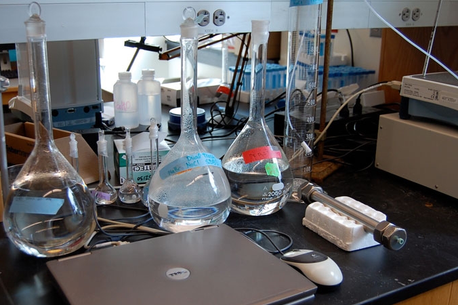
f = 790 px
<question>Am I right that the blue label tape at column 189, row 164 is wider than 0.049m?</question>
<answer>no</answer>
